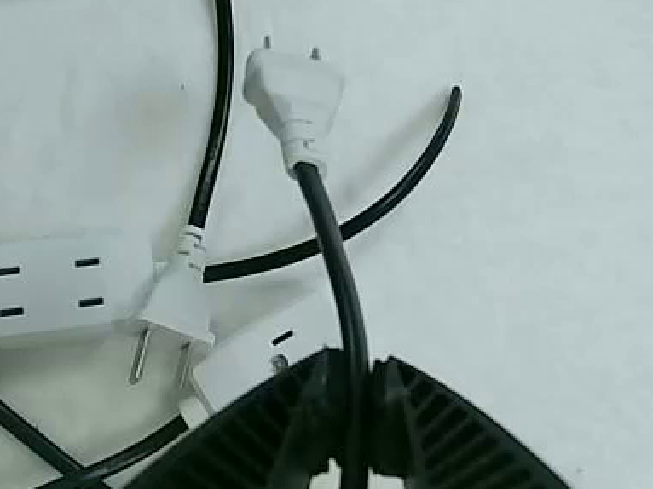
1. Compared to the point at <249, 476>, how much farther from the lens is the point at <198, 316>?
Roughly 12.8 cm farther from the camera.
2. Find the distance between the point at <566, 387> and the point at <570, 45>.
Around 12.2 cm, point to point.
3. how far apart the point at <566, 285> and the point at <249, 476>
It comes to 18.0 cm.
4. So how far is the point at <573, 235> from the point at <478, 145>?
4.5 cm or so.
